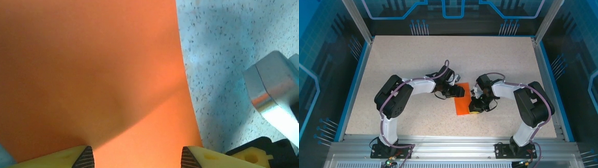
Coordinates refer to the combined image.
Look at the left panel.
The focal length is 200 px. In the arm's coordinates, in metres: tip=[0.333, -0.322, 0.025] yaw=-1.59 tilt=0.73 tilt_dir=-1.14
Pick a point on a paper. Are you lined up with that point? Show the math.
Paper: pixel (82, 50)
Spot straight below the gripper: (119, 143)
Error right in the picture ≈ -0.018 m
Error up in the picture ≈ 0.048 m
Picture right, in the arm's axes = (cos(yaw), sin(yaw)) = (cos(-1.59), sin(-1.59)) = (-0.019, -1.000)
Picture up, in the arm's axes = (-sin(yaw), cos(yaw)) = (1.000, -0.019)
Move = error right × picture right + error up × picture up = -0.018 × (-0.019, -1.000) + 0.048 × (1.000, -0.019) = (0.048, 0.017) m
New position = tip + move = (0.333, -0.322) + (0.048, 0.017) = (0.381, -0.305) m
Length of the move = √(0.048² + 0.017²) = 0.051 m
Lined up (within 0.02 m)? 0.051 ≥ 0.02, so no
